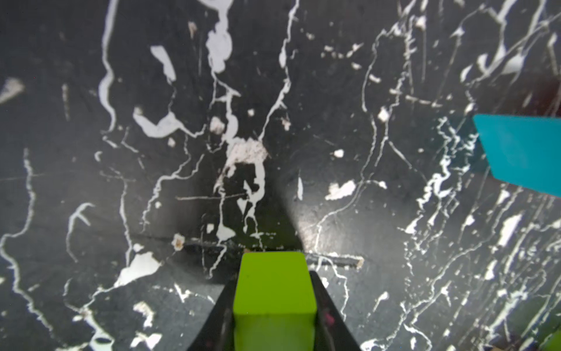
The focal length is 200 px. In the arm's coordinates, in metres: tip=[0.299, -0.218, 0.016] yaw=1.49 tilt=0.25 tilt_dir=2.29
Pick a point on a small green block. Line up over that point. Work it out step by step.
Small green block: at (275, 307)
Where the gripper would land: (274, 283)
Gap right in the image ≈ -0.003 m
Gap up in the image ≈ 0.014 m, after correcting for the viewing angle (in raw pixels, the point is below the landing spot)
Image right, in the arm's axes = (cos(yaw), sin(yaw)) = (cos(1.49), sin(1.49)) = (0.081, 0.997)
Image up, in the arm's axes = (-sin(yaw), cos(yaw)) = (-0.997, 0.081)
Move = gap right × image right + gap up × image up = -0.003 × (0.081, 0.997) + 0.014 × (-0.997, 0.081) = (-0.014, -0.002) m
Target = tip + move = (0.299, -0.218) + (-0.014, -0.002) = (0.285, -0.220) m
Distance to move = √((-0.014)² + (-0.002)²) = 0.014 m
Lined up already (within 0.02 m)? 0.014 < 0.02, so yes
